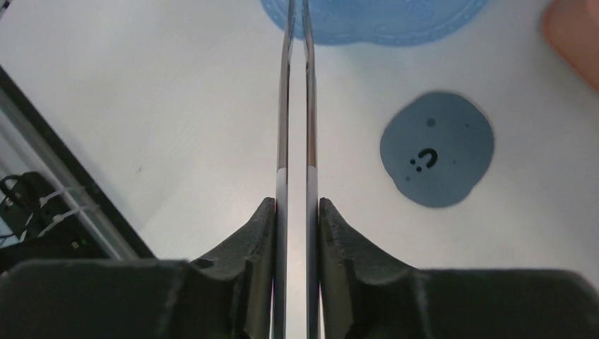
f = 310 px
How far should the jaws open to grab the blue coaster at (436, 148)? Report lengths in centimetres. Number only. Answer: 8.5
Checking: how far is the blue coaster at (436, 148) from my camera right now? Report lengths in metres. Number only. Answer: 0.239
